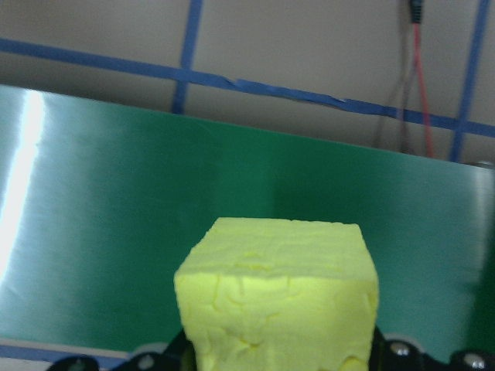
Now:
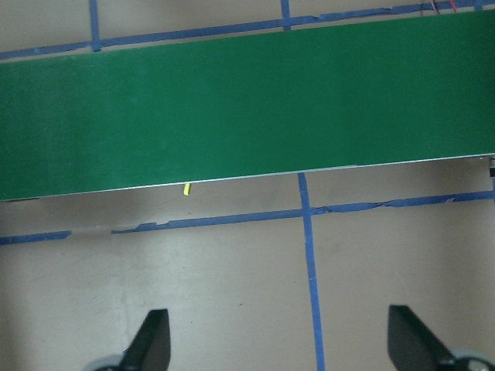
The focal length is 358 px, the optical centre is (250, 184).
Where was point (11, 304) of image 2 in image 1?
out of view
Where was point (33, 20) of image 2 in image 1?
out of view
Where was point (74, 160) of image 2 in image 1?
out of view
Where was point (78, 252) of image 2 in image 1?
out of view
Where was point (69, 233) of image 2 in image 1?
out of view
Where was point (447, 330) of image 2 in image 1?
out of view
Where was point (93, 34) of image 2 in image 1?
out of view
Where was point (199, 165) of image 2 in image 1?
out of view
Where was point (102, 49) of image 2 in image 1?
out of view
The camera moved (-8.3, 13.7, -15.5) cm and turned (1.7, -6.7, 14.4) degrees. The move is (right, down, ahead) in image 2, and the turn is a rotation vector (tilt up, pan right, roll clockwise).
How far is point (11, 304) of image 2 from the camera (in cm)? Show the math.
Same point in image 1: out of view, so can't triangulate
Depth ≈ 46.8 cm
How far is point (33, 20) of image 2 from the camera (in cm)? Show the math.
Same point in image 1: out of view, so can't triangulate
Depth ≈ 45.6 cm
